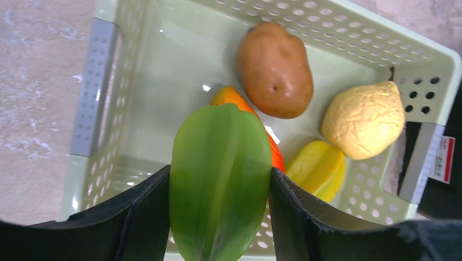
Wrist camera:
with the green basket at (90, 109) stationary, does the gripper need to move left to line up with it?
Yes
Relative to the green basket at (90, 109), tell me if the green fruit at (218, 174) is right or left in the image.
Right
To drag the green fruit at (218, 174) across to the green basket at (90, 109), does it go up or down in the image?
Up
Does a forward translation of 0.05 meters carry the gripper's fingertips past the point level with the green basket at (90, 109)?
Yes
